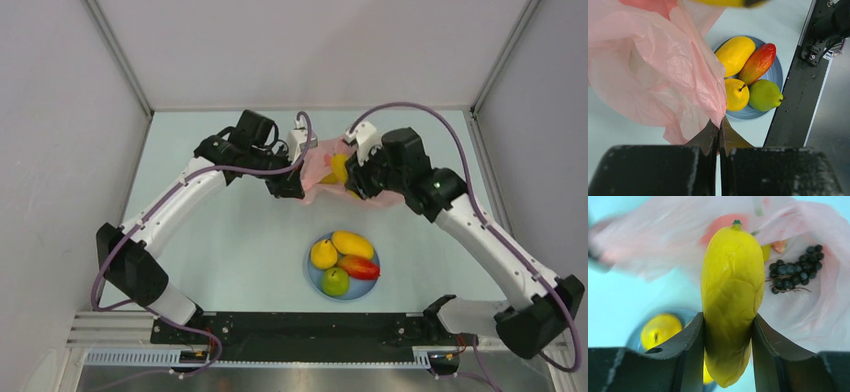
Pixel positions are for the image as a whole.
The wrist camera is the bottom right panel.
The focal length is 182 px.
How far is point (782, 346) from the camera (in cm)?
7.9
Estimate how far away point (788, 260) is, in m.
0.40
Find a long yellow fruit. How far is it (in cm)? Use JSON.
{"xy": [731, 284], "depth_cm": 10.8}
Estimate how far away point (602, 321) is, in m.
0.37
